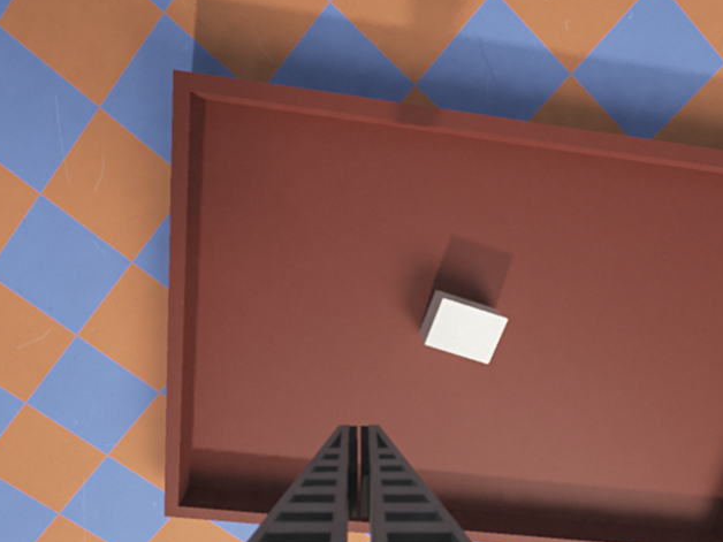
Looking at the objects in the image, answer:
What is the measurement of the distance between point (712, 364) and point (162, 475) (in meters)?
0.245

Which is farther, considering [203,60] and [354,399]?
[354,399]

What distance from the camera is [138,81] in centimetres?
13.1

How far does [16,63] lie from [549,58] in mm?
188

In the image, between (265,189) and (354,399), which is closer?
(265,189)

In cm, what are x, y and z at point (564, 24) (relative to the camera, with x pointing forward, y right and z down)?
(13.1, 7.2, -8.7)

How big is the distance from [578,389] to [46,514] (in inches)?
9.67

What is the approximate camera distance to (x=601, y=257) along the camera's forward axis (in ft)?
0.482

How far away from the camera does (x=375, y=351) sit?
6.02 inches

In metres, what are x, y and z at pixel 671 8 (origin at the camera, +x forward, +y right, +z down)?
(0.131, 0.109, -0.092)

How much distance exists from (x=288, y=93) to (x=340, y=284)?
70mm

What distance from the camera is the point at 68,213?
0.140 m

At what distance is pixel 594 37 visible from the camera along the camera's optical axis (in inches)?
5.21

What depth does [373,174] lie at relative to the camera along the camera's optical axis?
137 millimetres

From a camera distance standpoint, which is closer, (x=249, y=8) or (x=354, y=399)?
(x=249, y=8)

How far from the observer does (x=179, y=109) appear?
0.120 meters

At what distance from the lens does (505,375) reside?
157mm
